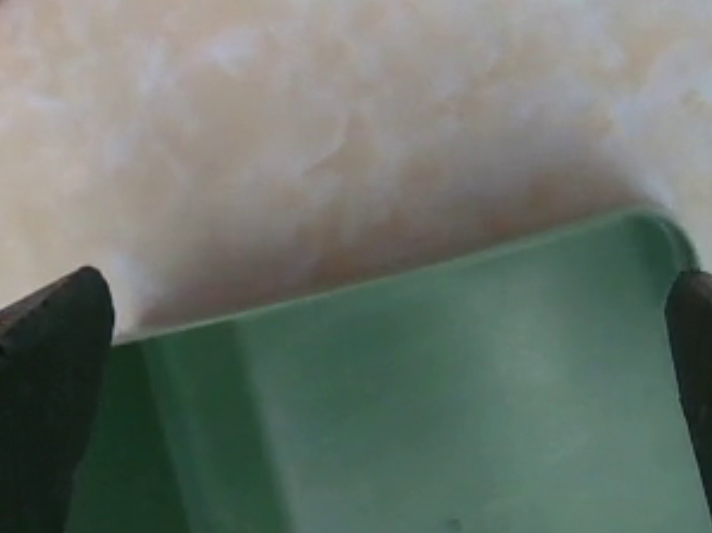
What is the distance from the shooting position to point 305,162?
0.318 m

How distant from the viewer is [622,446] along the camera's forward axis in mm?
298

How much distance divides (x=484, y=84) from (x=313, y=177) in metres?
0.066

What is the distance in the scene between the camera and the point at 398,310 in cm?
31.4

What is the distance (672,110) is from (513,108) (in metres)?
0.050

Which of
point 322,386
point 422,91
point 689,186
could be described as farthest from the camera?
point 322,386

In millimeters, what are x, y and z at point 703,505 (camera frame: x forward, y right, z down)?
(293, 108, 74)

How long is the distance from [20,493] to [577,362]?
0.211 metres

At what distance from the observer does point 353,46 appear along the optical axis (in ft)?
1.007

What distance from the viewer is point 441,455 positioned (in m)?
0.316

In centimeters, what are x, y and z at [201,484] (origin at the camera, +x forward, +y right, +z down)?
(34.4, -5.4, 7.6)

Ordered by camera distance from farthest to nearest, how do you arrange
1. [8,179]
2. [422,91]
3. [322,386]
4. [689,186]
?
[8,179] > [322,386] > [422,91] > [689,186]

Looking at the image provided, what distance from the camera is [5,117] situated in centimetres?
35.0

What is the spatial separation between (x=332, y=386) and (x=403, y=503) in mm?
45

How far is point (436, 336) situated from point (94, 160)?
14.0 cm

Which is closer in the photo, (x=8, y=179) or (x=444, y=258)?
(x=444, y=258)

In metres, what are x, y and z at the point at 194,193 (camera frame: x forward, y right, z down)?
(0.331, -0.057, -0.026)

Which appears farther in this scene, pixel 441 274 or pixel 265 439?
pixel 265 439

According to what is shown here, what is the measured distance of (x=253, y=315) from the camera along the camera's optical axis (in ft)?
1.075

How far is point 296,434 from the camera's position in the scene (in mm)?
331

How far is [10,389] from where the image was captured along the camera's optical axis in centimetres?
11.5

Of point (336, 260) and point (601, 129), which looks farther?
point (336, 260)

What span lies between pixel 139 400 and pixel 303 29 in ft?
0.462
